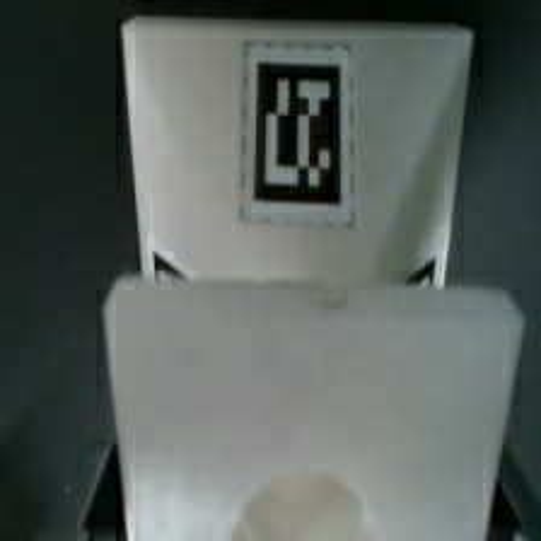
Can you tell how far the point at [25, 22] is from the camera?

Roughly 0.107 m.

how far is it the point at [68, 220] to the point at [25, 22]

Roughly 0.034 m.

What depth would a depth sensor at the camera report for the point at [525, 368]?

Roughly 0.130 m.

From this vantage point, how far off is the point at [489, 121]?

Roughly 0.111 m.

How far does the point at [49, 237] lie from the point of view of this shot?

Roughly 0.122 m.

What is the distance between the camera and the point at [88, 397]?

Roughly 0.136 m.

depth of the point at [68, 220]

Roughly 0.121 m.

